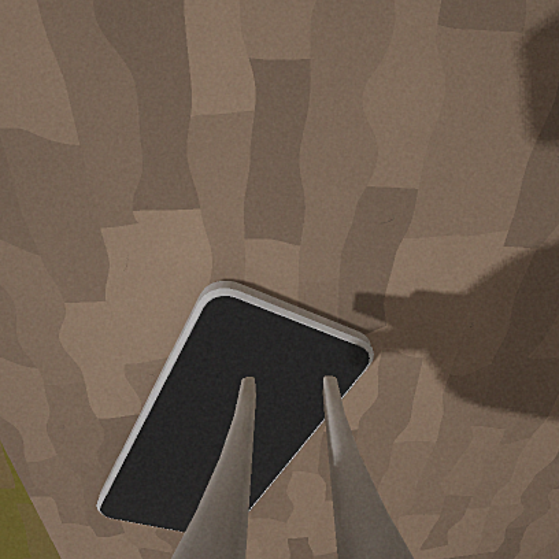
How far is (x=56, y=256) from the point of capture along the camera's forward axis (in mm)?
135

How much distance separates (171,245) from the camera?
13.6cm

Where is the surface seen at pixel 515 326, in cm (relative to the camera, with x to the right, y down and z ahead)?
(9.5, 1.9, 16.3)

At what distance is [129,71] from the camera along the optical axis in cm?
10.9

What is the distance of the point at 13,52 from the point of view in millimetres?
106

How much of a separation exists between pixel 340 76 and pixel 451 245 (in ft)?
0.223

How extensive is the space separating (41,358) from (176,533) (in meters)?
0.134

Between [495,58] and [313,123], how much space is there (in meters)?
0.052

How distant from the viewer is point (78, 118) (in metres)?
0.114

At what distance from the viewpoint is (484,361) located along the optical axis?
0.171 m

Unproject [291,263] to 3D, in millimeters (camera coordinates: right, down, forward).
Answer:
(4, -6, 142)

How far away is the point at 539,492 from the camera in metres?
0.228

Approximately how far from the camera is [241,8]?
0.103m

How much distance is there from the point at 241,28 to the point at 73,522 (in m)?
0.240
